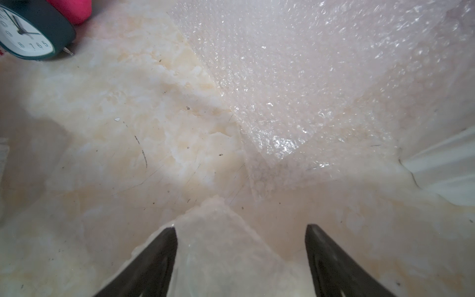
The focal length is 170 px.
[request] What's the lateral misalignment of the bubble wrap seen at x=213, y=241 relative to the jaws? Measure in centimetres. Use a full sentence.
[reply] Centering the tool tip on the bubble wrap seen at x=213, y=241 calls for a sideways translation of 2.5 centimetres to the left.
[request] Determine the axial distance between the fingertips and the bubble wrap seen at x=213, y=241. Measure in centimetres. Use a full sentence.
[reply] Counting only the direction the gripper points, the bubble wrap seen at x=213, y=241 is ahead of the jaw tips by 4.2 centimetres.
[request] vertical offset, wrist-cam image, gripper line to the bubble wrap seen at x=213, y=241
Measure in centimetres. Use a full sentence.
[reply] In the eye-in-hand camera, the up/down gap between the gripper's aim and the bubble wrap seen at x=213, y=241 is 6.0 centimetres down.
